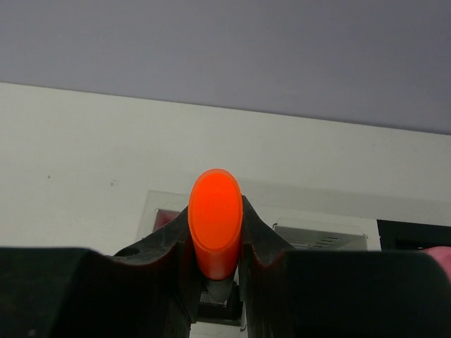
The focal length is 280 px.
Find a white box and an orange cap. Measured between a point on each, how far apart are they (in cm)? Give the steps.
White box: at (161, 205), depth: about 21.5 cm
Orange cap: at (215, 224), depth: about 9.3 cm
Difference in the image plane: about 5.1 cm
Depth difference = 21.5 - 9.3 = 12.2 cm
Total distance = sqrt(difference in the image plane^2 + depth difference^2) = sqrt(5.1^2 + 12.2^2) = 13.2 cm
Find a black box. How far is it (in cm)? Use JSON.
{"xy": [412, 232], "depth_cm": 22.3}
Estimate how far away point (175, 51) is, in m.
0.349
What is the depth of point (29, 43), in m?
0.353
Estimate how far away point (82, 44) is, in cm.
35.0
